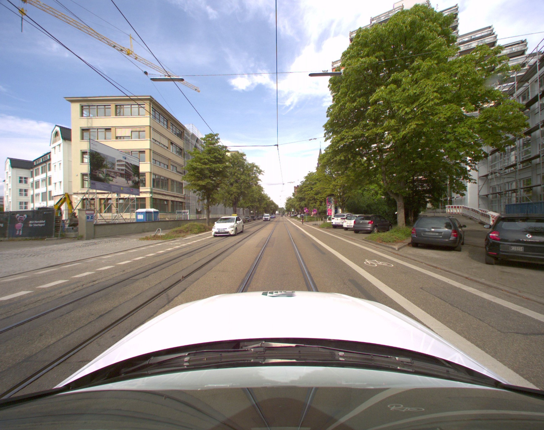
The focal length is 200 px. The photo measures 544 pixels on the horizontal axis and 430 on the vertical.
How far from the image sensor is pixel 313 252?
27.1ft

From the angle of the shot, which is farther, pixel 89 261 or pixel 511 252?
pixel 89 261

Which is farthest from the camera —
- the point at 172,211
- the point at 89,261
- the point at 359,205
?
the point at 172,211

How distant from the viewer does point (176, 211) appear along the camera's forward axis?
39.9m

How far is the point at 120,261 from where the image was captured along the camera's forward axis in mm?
7209

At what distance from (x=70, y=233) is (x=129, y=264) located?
40.9 feet

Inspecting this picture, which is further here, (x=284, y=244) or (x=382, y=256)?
(x=284, y=244)

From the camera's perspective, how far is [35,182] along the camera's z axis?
211ft

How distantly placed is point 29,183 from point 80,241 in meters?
88.0

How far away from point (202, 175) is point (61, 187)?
4243 centimetres

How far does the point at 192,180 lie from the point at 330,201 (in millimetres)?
18347

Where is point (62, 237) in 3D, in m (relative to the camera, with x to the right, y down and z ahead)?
(-14.15, 1.57, 13.48)

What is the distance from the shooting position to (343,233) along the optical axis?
1627cm

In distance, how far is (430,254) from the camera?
757 cm

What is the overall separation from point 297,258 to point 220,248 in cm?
421

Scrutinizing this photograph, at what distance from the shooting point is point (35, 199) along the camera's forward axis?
211 ft

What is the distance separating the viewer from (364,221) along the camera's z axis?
1513 cm

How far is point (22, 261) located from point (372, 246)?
47.2ft

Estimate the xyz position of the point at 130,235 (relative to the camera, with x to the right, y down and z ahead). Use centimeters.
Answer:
(-1169, 173, 1640)

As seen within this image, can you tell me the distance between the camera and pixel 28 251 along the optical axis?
9.32 m

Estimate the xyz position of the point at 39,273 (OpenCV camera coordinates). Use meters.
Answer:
(-6.88, 1.71, 5.94)

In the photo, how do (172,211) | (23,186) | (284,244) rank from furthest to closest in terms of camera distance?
1. (23,186)
2. (172,211)
3. (284,244)

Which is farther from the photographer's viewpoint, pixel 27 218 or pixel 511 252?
pixel 27 218
